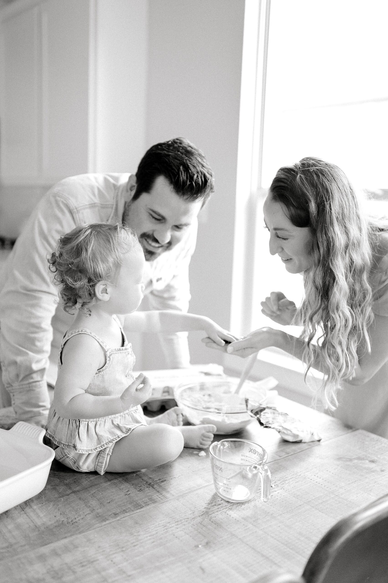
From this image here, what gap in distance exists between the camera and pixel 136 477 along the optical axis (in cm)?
112

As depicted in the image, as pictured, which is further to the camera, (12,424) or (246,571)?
(12,424)

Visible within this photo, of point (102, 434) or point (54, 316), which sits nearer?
point (102, 434)

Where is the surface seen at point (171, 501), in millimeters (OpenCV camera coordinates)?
(-44, 411, 1029)

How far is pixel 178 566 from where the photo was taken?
827mm

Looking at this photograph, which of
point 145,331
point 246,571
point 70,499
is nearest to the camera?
point 246,571

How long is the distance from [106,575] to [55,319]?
1.14 metres

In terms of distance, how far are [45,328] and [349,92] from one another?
1.77 m

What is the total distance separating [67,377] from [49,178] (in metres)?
2.56

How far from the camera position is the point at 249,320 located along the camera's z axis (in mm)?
2832

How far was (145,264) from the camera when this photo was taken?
1782mm

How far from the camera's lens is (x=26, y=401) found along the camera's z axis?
1434 mm

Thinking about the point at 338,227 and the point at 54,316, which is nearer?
the point at 338,227

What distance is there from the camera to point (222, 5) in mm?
2639

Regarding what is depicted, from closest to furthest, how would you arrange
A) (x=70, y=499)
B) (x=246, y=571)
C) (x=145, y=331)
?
(x=246, y=571)
(x=70, y=499)
(x=145, y=331)

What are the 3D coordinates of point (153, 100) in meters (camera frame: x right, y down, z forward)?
(-0.24, -1.12, 3.10)

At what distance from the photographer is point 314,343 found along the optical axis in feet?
5.00

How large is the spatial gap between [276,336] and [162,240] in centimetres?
46

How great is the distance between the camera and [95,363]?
44.0 inches

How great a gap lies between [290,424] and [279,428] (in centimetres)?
4

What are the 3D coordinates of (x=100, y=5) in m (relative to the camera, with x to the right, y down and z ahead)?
(-0.49, -1.49, 2.74)

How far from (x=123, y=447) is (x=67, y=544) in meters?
0.27

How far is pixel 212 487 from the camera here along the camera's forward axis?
109 cm
